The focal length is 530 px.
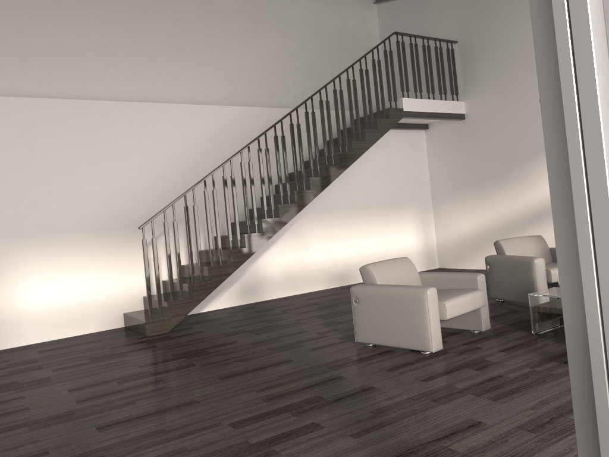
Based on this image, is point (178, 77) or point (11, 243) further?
point (178, 77)

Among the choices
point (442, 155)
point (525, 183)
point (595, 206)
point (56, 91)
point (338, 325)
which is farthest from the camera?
point (442, 155)

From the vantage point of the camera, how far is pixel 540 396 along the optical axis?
10.2 feet

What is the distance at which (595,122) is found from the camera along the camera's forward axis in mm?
1035

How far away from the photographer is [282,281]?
8281mm

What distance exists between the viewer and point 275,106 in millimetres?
9607

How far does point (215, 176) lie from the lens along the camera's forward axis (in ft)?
25.5

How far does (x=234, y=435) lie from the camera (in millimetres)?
2963

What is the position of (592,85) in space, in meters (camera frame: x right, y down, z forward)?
(0.56, -0.24, 1.03)

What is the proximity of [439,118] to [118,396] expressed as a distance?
6987 mm

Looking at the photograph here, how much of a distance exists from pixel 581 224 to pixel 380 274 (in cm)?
377

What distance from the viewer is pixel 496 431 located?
2691 millimetres

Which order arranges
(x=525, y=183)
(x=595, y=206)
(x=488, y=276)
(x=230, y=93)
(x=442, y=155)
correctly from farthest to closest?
1. (x=442, y=155)
2. (x=230, y=93)
3. (x=525, y=183)
4. (x=488, y=276)
5. (x=595, y=206)

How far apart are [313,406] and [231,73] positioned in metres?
6.99

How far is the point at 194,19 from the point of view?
8.86 m

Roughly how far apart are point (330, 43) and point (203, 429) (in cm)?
868

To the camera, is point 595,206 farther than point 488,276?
No

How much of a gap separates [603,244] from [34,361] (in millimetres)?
5665

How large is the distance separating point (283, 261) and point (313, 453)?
18.7ft

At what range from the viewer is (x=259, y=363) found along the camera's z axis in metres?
4.44

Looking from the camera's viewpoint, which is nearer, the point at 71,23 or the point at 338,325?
the point at 338,325

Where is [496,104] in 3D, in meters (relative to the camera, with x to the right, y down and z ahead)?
(3.22, -1.74, 8.86)

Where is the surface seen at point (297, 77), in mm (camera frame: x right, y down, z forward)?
(-129, -2454, 9919)
